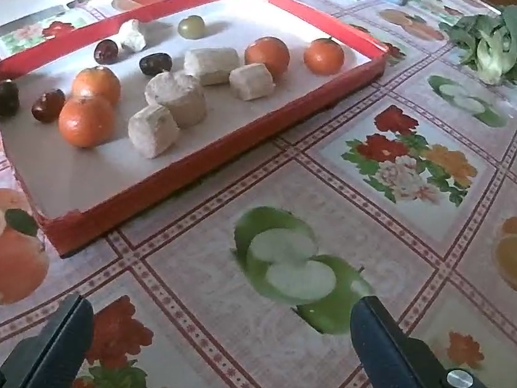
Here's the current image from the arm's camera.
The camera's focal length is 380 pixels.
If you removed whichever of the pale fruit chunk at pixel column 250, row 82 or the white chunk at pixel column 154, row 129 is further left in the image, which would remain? the pale fruit chunk
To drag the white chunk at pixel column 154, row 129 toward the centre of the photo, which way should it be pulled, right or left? right
